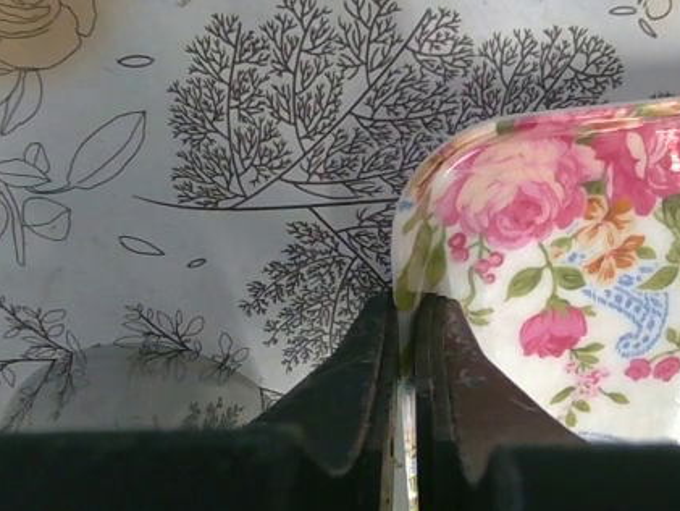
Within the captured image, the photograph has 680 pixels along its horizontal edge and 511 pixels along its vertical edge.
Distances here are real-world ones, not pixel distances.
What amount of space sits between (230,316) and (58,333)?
3.5cm

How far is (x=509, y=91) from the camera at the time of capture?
13.4 cm

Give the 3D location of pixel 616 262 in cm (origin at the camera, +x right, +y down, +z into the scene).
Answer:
(6.1, 0.2, 14.8)

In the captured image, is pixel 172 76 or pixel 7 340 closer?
pixel 172 76

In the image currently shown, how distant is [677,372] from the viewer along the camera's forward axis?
162mm

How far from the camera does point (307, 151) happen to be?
0.453 feet

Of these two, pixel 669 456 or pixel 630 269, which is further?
pixel 630 269

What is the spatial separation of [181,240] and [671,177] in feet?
0.337

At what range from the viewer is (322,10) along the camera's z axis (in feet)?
0.413

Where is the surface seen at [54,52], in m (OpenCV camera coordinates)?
(-0.050, -0.036, 0.128)

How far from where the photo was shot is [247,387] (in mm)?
163

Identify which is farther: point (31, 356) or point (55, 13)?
point (31, 356)

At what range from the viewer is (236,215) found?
0.144m

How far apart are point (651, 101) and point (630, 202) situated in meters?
0.022

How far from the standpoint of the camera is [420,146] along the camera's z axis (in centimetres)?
13.8

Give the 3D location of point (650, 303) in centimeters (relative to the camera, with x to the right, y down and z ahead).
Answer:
(7.2, 1.1, 15.3)

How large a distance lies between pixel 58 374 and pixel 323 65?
0.087 m

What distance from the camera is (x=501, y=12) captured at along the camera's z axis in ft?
0.415

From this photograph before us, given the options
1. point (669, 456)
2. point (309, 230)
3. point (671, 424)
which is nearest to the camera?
point (669, 456)

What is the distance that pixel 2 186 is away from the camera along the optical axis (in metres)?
0.139

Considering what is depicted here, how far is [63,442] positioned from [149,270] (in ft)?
0.381

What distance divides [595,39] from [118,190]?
3.84 inches

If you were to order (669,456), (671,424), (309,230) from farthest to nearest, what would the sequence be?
(671,424) > (309,230) > (669,456)
